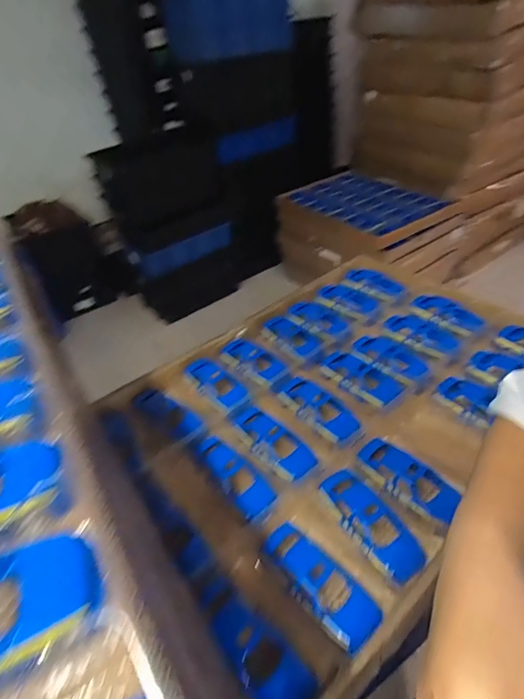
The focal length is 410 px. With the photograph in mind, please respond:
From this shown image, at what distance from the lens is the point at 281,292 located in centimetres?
212.8

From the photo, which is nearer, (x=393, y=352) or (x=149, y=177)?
(x=393, y=352)

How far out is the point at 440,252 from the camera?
170.4 centimetres

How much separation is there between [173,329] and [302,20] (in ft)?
5.10

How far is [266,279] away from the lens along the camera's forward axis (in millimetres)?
2104

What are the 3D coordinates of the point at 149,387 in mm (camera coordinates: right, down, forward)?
(-171, 57, 633)

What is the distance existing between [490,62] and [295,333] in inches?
51.49

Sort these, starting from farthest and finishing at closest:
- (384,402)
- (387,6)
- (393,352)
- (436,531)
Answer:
(387,6)
(393,352)
(384,402)
(436,531)

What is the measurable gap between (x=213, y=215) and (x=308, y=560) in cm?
173.4

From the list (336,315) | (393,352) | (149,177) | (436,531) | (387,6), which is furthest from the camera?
(149,177)

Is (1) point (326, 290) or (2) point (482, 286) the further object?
(2) point (482, 286)

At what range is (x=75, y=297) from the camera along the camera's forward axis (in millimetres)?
2000

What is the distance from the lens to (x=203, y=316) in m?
2.12

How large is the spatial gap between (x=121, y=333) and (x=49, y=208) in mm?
646

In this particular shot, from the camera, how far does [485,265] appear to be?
1860 millimetres

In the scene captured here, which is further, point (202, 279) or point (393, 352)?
point (202, 279)

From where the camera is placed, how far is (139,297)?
6.618 feet

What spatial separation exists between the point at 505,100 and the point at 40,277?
198.1 centimetres

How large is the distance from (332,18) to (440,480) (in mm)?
2214

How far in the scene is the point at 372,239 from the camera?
5.391 ft

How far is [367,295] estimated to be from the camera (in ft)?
2.58

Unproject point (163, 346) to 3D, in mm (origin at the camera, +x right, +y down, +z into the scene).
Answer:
(-489, -17, 2056)

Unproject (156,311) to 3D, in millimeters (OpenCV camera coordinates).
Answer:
(-527, -191, 2072)
